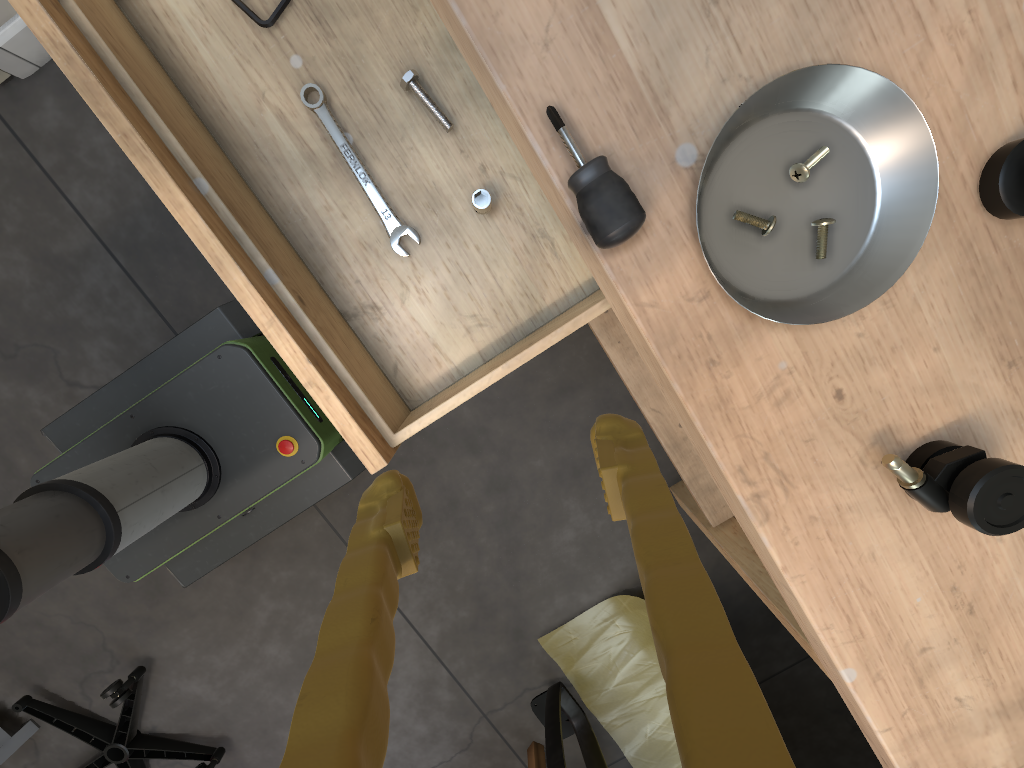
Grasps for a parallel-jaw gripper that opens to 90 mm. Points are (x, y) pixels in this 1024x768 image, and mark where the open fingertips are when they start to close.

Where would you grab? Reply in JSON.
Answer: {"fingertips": [[462, 207], [502, 200]]}

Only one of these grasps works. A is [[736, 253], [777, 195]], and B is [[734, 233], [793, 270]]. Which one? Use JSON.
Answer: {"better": "A", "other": "slips"}

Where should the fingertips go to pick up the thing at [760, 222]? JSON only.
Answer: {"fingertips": [[735, 258], [769, 187]]}

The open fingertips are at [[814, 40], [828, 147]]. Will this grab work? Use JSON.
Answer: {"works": true}

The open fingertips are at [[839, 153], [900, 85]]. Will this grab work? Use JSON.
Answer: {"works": true}

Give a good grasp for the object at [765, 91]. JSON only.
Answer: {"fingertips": [[814, 280], [821, 331]]}

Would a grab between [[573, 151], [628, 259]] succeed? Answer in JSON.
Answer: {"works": true}

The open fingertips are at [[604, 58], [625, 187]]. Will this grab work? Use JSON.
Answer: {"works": false, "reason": "finger_hits_object"}

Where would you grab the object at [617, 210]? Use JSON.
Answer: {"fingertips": [[563, 229], [637, 185]]}

